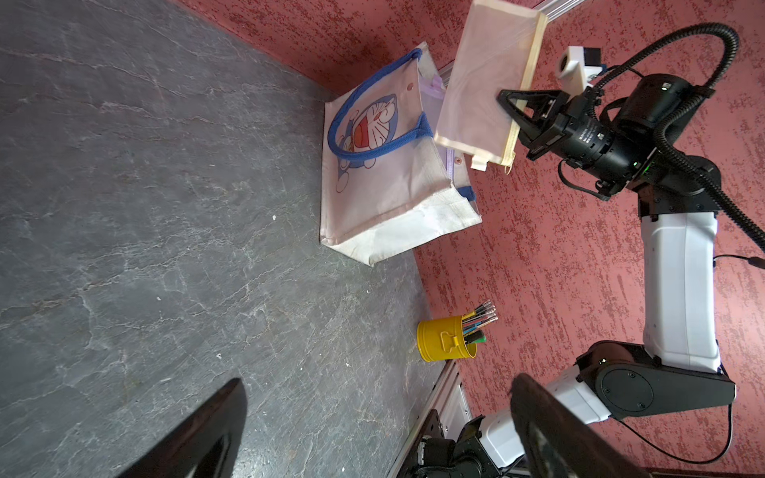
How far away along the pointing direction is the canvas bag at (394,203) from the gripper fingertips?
32.2 cm along the approach axis.

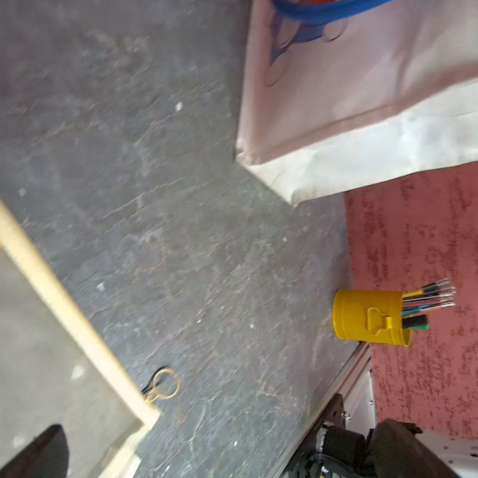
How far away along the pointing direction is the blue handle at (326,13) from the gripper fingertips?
28.2 cm along the approach axis.

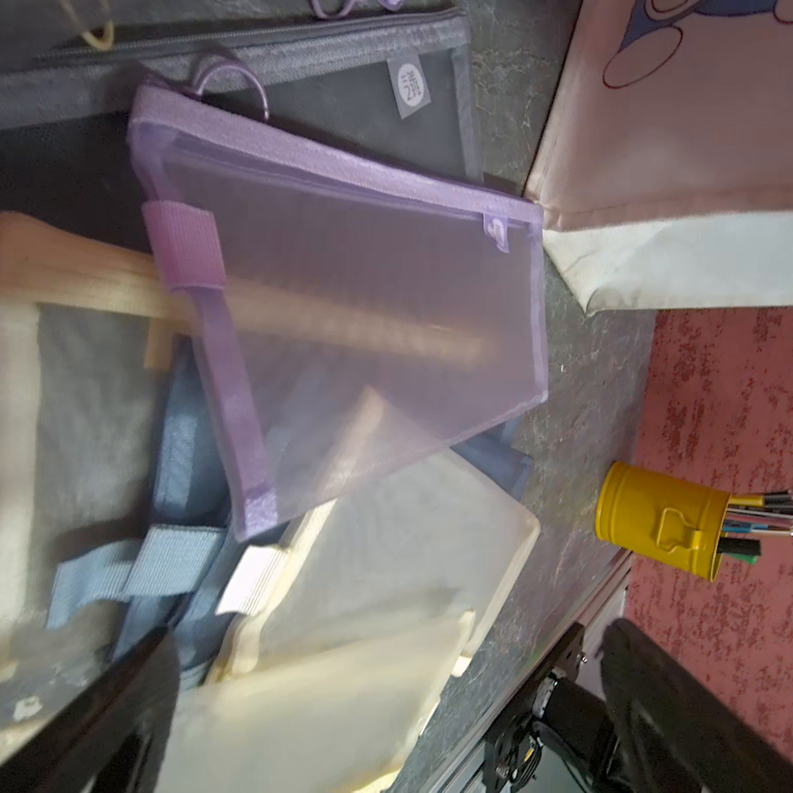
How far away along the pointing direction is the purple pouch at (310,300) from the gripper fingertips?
9.7 cm along the approach axis.

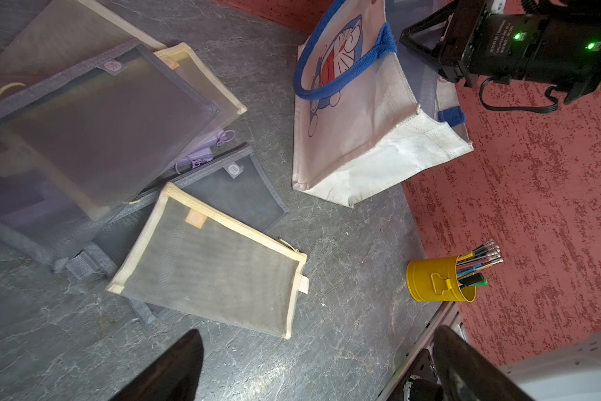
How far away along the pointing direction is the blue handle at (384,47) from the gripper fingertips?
24.5 cm along the approach axis.

